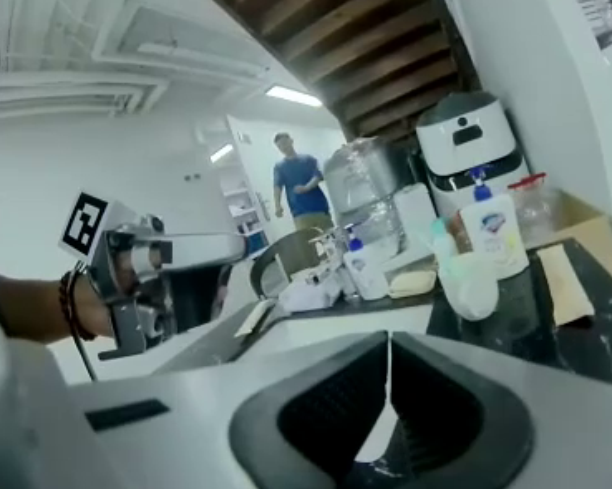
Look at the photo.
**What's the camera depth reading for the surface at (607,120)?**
0.27 m

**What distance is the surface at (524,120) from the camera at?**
0.83 m

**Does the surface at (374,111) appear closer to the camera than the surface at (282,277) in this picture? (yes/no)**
no

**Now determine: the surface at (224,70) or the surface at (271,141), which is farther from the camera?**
the surface at (271,141)

